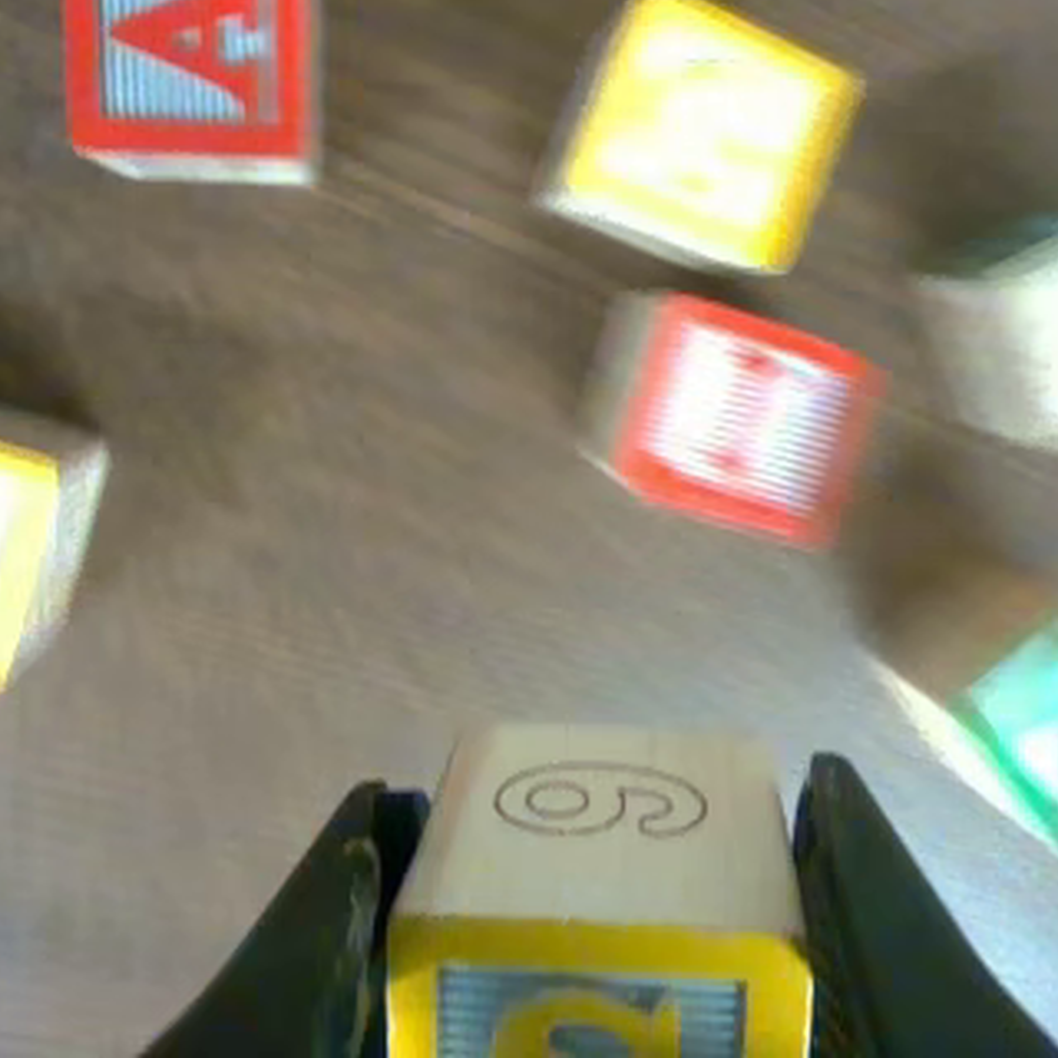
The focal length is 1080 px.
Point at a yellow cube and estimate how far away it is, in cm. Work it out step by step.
Position in the image: (712, 117)
Edge pixels: (656, 250), (750, 23)
Apparent size = √((750 − 656)² + (250 − 23)²) = 246 px
Actual size ≈ 3.3 cm
Distance from the camera = focal length × actual size / apparent size = 1080 × 3.3 / 246 = 14.5 cm
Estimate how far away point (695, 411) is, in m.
0.15
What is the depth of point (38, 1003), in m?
0.18
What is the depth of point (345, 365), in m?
0.17
